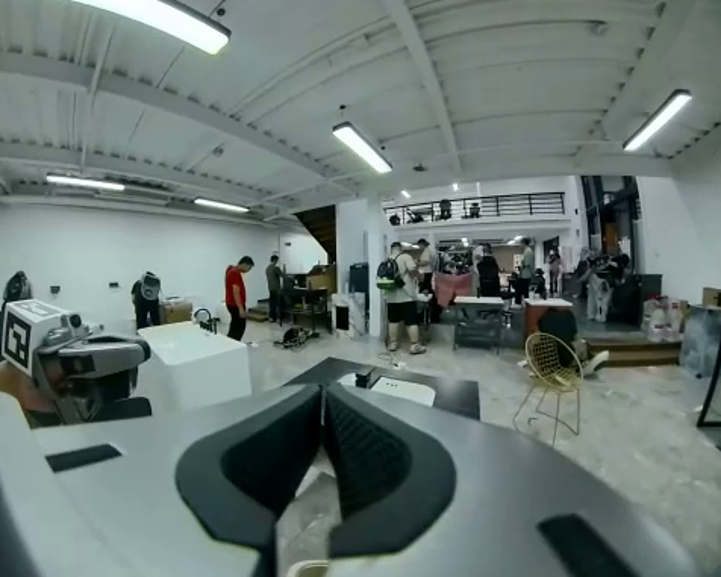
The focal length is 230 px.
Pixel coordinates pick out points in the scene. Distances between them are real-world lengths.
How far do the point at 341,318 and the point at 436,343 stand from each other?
1706 mm

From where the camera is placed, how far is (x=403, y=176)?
3.709 metres

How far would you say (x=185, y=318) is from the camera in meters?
3.752

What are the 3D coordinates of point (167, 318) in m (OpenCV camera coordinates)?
(-3.608, 0.644, 3.422)

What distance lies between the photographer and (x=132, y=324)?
2.975 meters

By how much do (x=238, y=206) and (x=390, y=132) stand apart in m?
3.258

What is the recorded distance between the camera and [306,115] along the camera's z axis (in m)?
1.985

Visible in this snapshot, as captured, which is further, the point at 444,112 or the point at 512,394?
the point at 512,394

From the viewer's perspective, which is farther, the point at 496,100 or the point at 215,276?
the point at 215,276

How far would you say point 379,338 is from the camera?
13.507ft

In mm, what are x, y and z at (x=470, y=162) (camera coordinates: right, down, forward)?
(1749, -1903, 3120)

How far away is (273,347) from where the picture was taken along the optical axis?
3.489 meters

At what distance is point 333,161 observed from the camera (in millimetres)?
3135

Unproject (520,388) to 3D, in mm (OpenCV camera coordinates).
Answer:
(1768, 1107, 2209)

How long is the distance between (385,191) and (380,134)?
147.1 cm

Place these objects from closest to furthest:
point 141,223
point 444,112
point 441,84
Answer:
point 441,84
point 444,112
point 141,223

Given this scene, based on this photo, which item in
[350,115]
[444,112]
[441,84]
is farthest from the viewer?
[350,115]

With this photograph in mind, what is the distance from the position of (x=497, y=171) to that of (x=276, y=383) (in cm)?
418.2

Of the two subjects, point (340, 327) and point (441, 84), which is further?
point (340, 327)

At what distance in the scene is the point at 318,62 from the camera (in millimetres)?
1286

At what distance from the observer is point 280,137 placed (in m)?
2.337

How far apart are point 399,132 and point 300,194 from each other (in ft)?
8.810

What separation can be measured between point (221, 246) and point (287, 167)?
2.862 meters
